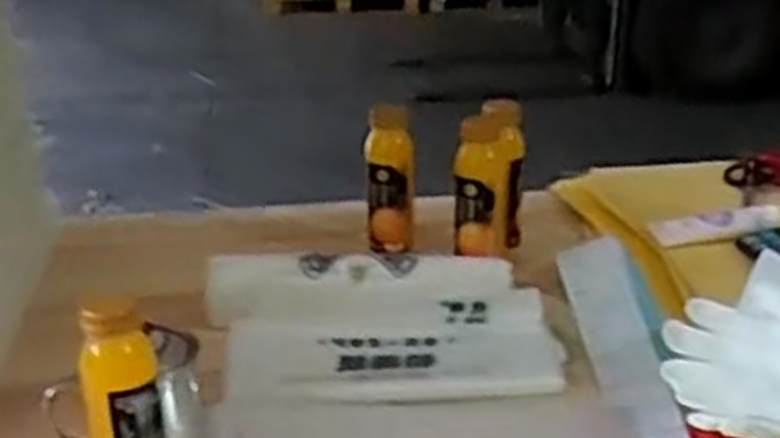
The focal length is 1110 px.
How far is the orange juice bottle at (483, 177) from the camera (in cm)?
113.0
